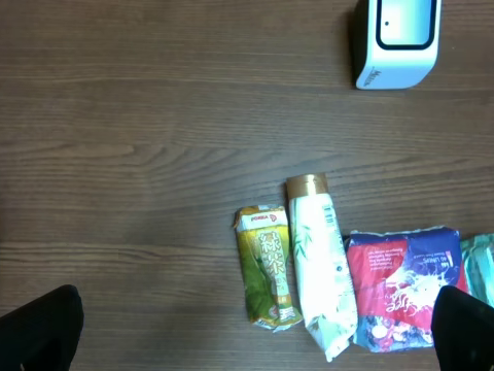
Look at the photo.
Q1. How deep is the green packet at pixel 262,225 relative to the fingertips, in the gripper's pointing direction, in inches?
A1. ~9.6 inches

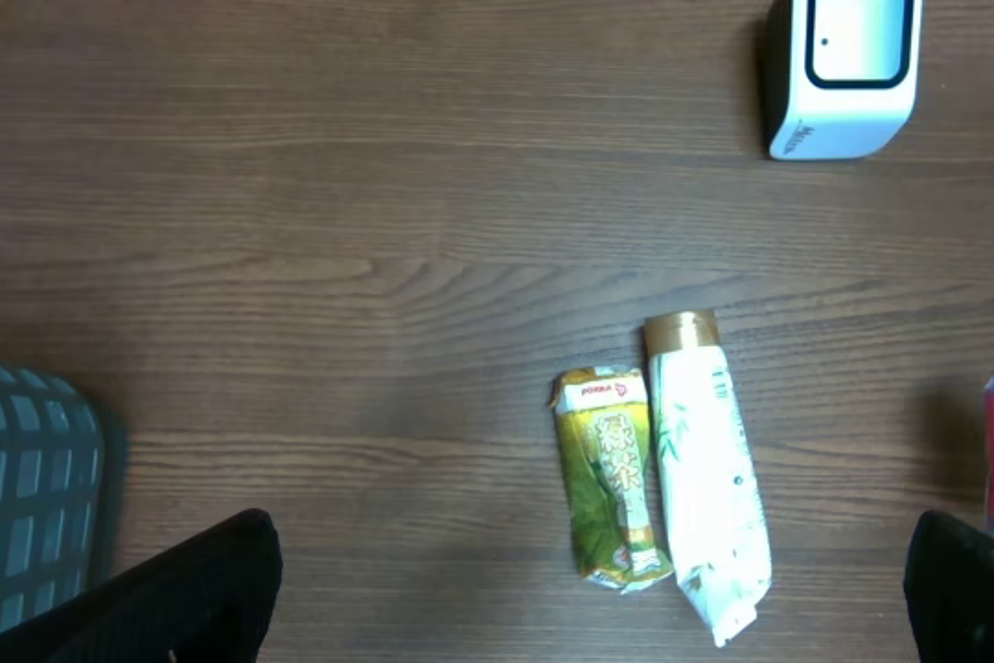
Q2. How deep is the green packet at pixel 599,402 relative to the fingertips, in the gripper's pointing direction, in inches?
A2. ~9.6 inches

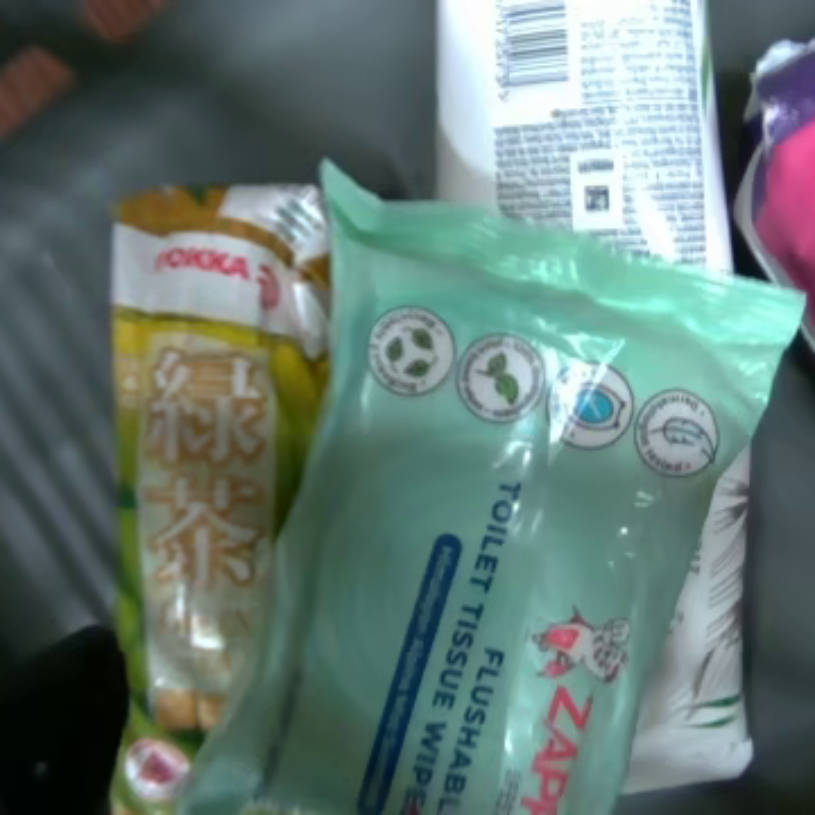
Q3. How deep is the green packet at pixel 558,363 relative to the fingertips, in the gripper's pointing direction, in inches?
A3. ~1.6 inches

